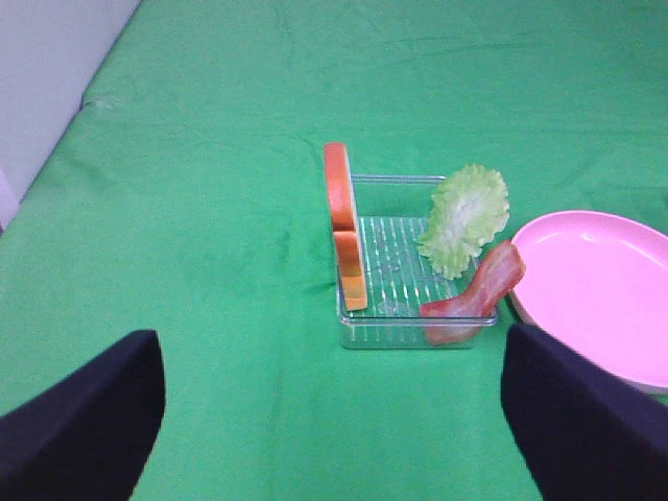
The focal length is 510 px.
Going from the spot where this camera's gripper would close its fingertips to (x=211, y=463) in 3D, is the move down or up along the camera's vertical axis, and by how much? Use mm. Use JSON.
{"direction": "down", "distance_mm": 140}

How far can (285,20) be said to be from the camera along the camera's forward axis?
936 mm

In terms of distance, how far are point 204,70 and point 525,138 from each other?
482 mm

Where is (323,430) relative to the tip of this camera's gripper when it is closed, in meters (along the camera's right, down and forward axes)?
(-0.007, 0.125, 0.280)

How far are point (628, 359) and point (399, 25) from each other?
71.2 cm

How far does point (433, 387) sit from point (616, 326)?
0.618 feet

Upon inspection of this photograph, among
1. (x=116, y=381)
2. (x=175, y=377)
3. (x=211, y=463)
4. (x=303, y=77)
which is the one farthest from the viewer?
(x=303, y=77)

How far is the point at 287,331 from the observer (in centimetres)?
46.2

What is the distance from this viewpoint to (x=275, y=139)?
26.42 inches

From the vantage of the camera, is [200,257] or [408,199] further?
[408,199]

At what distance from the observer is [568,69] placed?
0.878 meters

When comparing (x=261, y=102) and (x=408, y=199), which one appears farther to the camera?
(x=261, y=102)

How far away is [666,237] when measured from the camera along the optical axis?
538 mm

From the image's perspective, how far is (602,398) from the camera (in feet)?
0.279

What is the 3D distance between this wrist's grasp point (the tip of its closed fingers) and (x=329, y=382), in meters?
0.324

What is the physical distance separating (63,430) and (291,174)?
1.808 ft

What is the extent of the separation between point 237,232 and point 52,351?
200mm

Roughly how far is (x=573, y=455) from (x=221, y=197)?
0.524m

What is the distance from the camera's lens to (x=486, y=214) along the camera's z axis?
0.473 meters

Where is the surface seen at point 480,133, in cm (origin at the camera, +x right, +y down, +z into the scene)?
(20.6, -13.2, 71.8)

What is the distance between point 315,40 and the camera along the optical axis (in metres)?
0.889

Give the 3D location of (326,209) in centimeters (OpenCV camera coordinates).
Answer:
(-0.7, -2.1, 58.1)

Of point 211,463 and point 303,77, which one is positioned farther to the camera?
point 303,77

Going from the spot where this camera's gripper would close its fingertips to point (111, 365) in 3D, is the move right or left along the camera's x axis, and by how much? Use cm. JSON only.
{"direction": "left", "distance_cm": 4.1}

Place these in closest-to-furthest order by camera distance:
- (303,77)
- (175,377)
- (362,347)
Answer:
(175,377) → (362,347) → (303,77)

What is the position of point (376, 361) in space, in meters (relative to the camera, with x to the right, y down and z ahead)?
(0.038, 0.116, 0.448)

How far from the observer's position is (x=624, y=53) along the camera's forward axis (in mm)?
942
